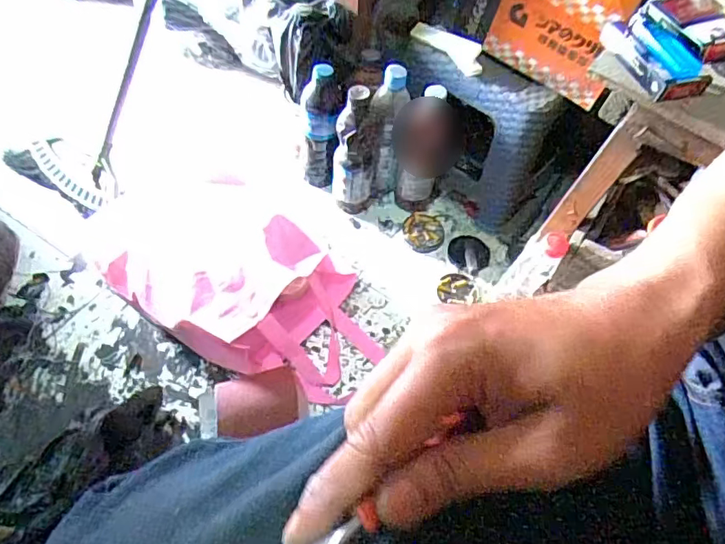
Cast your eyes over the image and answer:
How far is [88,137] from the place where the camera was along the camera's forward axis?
879mm

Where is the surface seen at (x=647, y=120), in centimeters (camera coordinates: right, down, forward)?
(25.0, -13.2, 47.2)

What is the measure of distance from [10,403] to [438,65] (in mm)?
745

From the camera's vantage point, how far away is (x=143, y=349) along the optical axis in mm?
757

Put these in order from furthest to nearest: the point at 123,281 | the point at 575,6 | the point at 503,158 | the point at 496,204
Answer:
the point at 496,204, the point at 503,158, the point at 123,281, the point at 575,6

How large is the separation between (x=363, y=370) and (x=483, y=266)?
0.862ft

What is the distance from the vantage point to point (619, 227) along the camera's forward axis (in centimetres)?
74.5

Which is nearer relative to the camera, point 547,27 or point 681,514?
point 681,514

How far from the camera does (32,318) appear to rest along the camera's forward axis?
758 mm

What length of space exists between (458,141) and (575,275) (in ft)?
0.968

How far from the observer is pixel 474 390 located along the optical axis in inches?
7.11

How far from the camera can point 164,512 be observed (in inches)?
8.93

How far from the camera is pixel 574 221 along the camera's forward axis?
2.108 ft

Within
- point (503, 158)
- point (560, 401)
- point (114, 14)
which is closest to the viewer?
point (560, 401)

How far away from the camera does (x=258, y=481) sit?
0.238m

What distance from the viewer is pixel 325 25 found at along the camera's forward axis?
0.773 meters

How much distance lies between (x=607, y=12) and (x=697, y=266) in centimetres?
56.1

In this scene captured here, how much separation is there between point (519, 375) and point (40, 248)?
0.861 metres

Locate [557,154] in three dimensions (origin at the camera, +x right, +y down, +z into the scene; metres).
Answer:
(0.300, -0.180, 0.828)

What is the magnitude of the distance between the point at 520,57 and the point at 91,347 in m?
0.724

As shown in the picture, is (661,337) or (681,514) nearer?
(661,337)

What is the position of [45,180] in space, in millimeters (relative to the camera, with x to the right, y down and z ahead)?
(-530, -152, 897)

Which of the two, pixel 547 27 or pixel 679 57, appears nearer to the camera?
pixel 679 57
